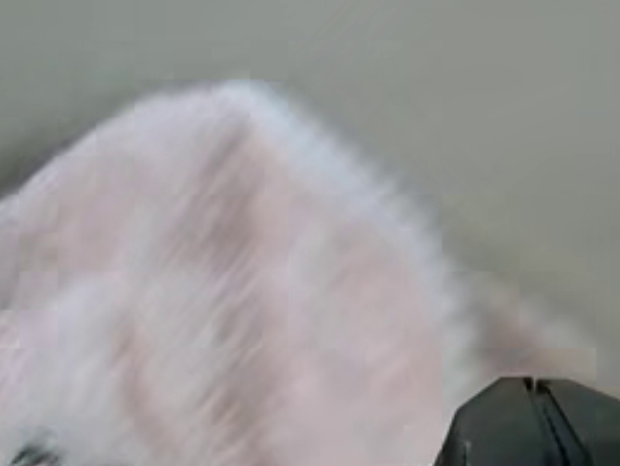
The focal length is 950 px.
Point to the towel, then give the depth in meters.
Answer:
(157,383), 0.171 meters

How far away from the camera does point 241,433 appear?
160 millimetres

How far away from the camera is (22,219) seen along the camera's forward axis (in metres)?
0.227

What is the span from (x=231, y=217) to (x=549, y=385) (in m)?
0.112

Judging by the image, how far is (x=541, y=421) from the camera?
7.8 cm

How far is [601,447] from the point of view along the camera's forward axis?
0.073 metres

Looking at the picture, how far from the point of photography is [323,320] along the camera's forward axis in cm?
16.8

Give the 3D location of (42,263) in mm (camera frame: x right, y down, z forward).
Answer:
(-59, 7, 219)

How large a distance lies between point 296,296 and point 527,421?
9.9cm

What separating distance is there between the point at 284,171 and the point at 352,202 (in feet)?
0.057

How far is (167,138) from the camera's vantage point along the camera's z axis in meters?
0.217

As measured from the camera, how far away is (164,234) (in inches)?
7.57

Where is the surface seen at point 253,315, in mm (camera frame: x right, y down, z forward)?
(-10, 15, 175)

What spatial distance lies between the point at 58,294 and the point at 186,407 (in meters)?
0.055

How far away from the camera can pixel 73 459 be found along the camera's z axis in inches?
6.45
